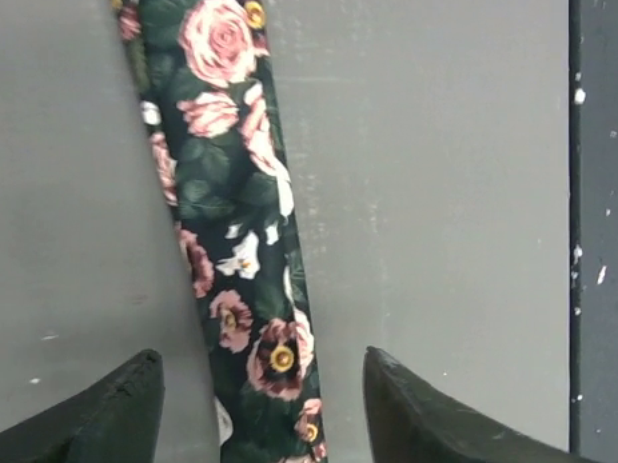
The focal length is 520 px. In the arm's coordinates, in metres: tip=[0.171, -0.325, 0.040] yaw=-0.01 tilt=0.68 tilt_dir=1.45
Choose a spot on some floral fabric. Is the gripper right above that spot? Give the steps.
Floral fabric: at (192, 28)
Spot straight below the gripper: (257, 348)
Gap right in the image ≈ -0.017 m
Gap up in the image ≈ 0.094 m
Image right, in the arm's axes = (cos(yaw), sin(yaw)) = (cos(-0.01), sin(-0.01)) = (1.000, -0.010)
Image up, in the arm's axes = (-sin(yaw), cos(yaw)) = (0.010, 1.000)
Move = gap right * image right + gap up * image up = -0.017 * (1.000, -0.010) + 0.094 * (0.010, 1.000) = (-0.016, 0.094) m
Goal = tip + move = (0.171, -0.325) + (-0.016, 0.094) = (0.155, -0.231) m
Distance to move = sqrt((-0.016)^2 + 0.094^2) = 0.095 m
Lined up (within 0.02 m)? 0.095 >= 0.02, so no
